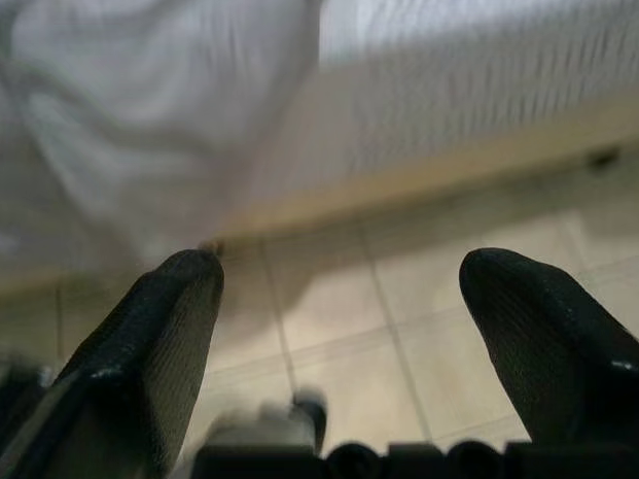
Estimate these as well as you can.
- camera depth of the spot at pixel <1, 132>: 32.4 cm
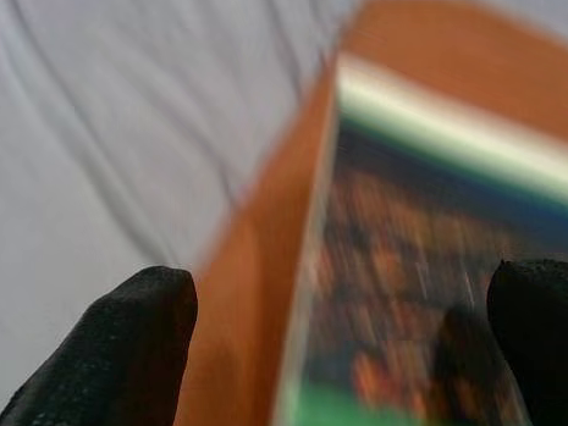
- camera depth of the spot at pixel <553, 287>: 7.6 cm
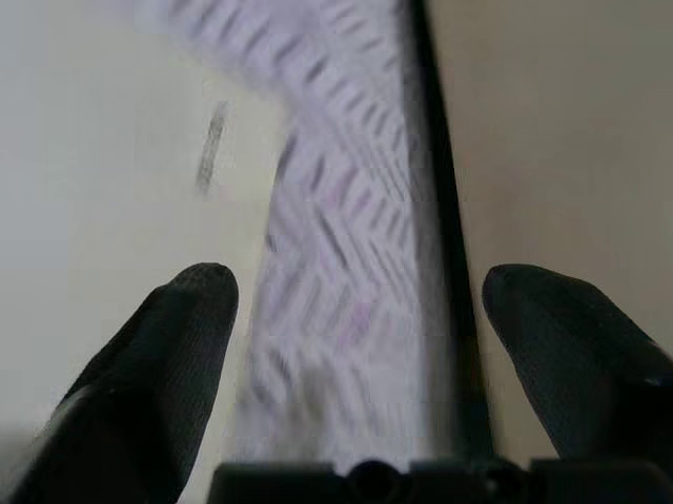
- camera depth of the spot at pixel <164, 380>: 6.2 cm
